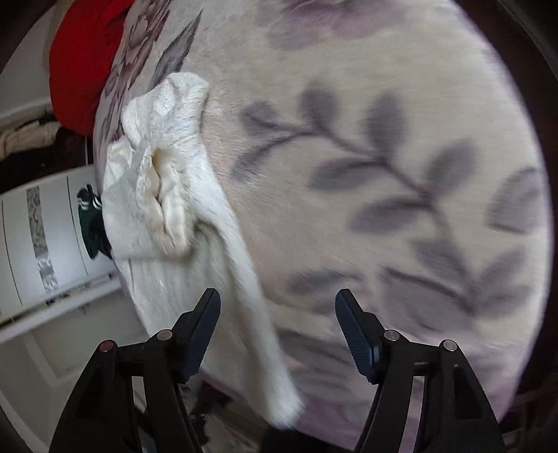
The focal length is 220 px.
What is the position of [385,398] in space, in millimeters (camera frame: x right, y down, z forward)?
(30, 46, 42)

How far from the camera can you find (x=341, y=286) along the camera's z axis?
0.400 feet

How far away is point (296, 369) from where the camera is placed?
17.0 cm

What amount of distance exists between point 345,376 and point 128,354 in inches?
5.94

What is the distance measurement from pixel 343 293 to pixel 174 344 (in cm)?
7.9

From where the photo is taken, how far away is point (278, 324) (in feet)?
0.542

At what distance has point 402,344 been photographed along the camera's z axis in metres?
0.062

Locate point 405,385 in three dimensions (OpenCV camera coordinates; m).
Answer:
(0.038, 0.045, 0.044)

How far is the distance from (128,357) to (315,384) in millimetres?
164

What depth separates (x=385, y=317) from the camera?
10.8cm

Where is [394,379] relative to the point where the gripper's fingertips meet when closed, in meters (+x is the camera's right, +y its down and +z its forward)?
(0.035, 0.007, -0.082)

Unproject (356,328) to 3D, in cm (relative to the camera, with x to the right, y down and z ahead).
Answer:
(3.2, 3.7, 7.8)

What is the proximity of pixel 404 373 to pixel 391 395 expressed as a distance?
0.40 inches

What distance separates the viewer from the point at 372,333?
0.234 ft

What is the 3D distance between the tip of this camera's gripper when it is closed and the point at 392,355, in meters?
0.081

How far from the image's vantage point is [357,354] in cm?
7.4

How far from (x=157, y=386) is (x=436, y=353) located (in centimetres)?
9.8

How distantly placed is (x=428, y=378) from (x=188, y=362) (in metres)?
0.092

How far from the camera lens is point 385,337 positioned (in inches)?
2.67

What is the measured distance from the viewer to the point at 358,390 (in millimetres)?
133
